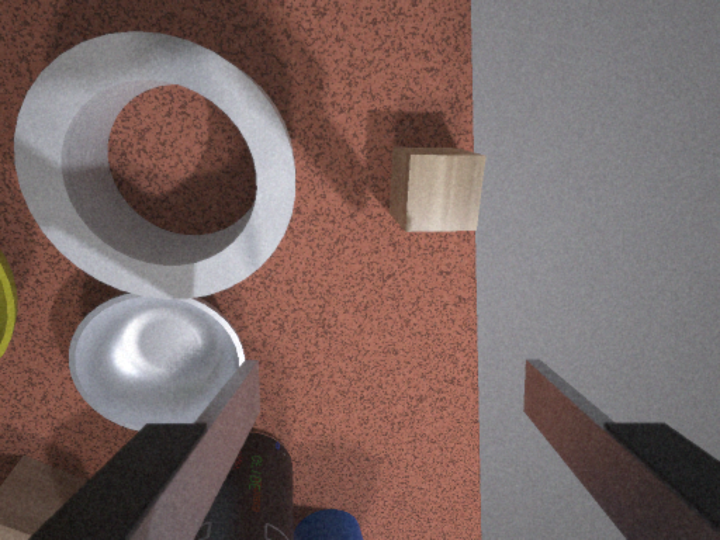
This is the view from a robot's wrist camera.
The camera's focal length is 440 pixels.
Which is farther away in this picture, the bowl @ column 153, row 359 or the block @ column 436, row 189?
=> the bowl
Depth reading at the surface at column 166, row 294? Round it.
=> roughly 8 inches
Tell me how far into the scene the cube @ column 33, row 497 sits, measured from the camera. Round it.
=> roughly 10 inches
how far is it the cube @ column 33, row 497 to the block @ column 436, row 189
Round it.
=> roughly 11 inches
